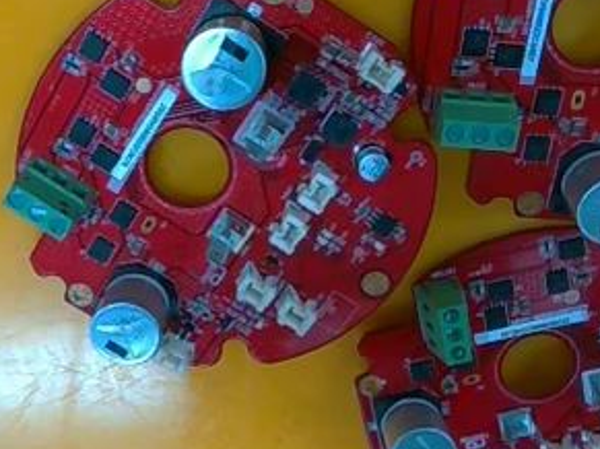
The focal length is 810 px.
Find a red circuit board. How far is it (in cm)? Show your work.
Pixel: (357, 248)
Endpoints: (55, 55), (396, 283)
Apparent size = √((396 − 55)² + (283 − 55)²) = 410 px
True size ≈ 9.2 cm
Depth = focal length × true size / apparent size = 810 × 9.2 / 410 = 18.2 cm
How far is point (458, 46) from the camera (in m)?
0.17
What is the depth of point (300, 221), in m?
0.18
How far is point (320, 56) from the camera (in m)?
0.17
